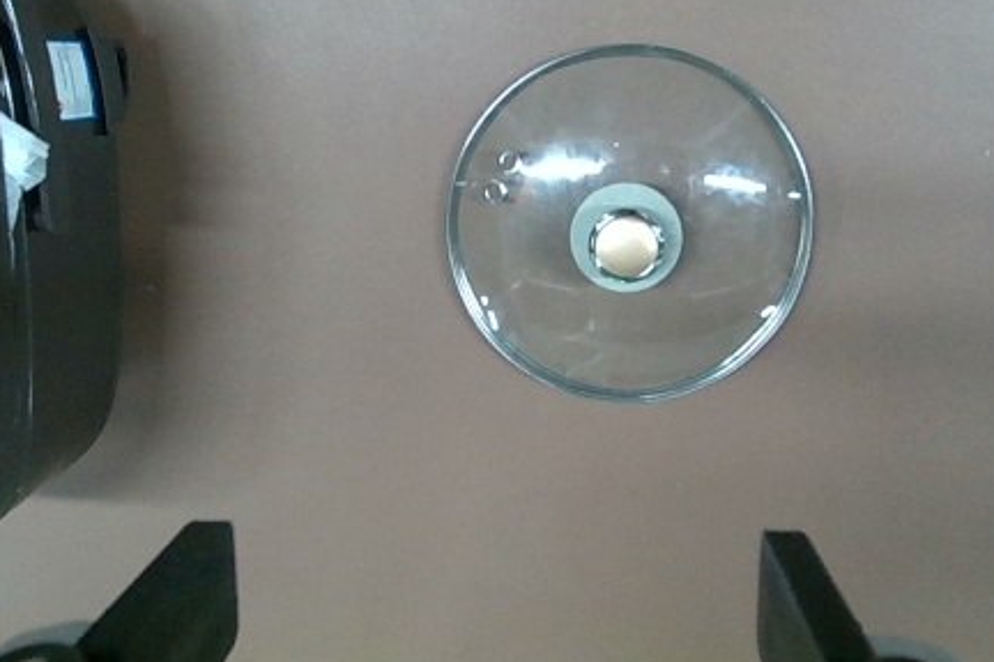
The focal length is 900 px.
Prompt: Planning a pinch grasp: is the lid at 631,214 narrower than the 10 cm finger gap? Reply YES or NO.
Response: NO

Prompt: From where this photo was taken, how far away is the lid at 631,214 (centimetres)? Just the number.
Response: 55

